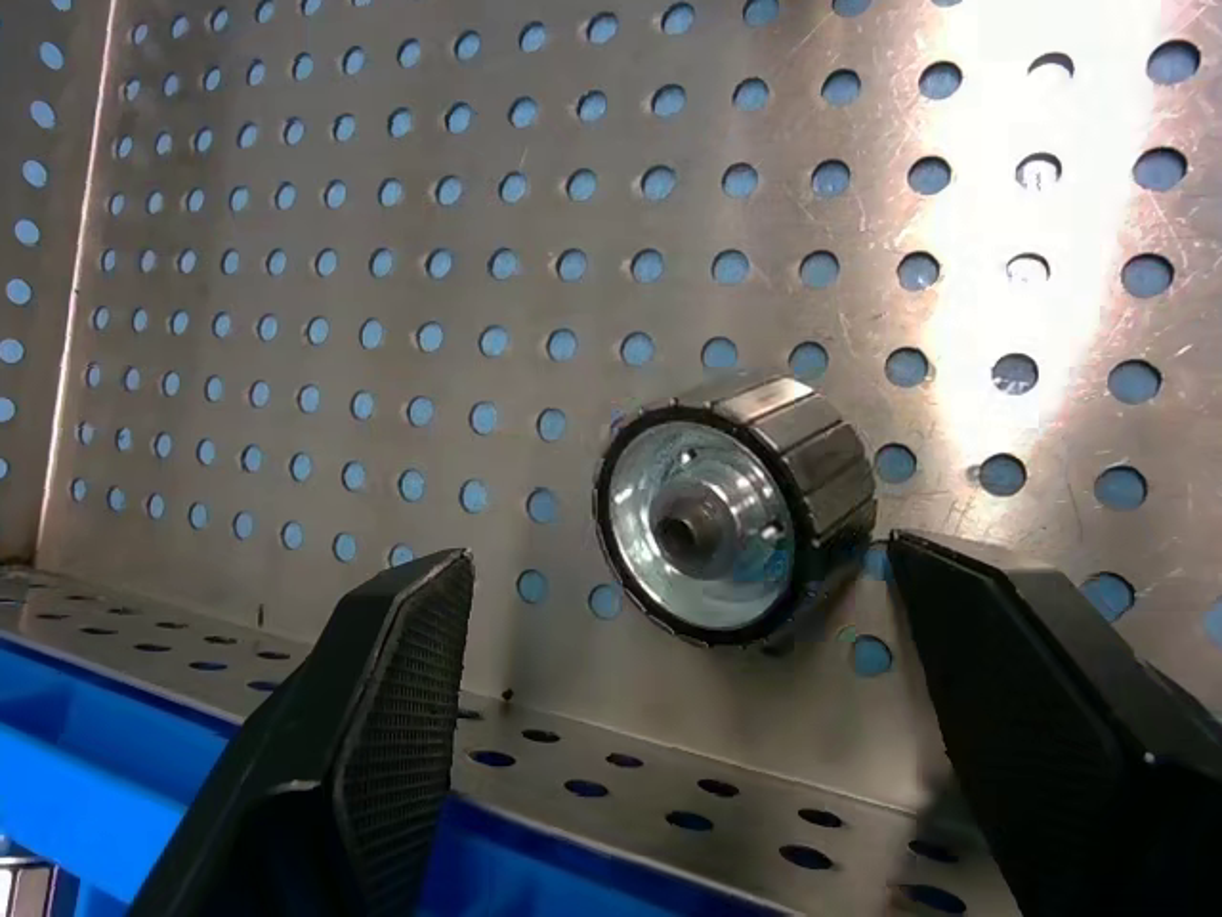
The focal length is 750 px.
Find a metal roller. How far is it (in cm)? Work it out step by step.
Position in the image: (736, 486)
Edge pixels: (693, 392), (782, 628)
Size in pixels = √((782 − 693)² + (628 − 392)²) = 252 px
Actual size ≈ 3.7 cm
Distance = focal length × actual size ÷ size in pixels = 750 × 3.7 ÷ 252 = 11.0 cm
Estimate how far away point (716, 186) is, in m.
0.13
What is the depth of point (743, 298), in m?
0.13
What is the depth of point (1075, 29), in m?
0.11
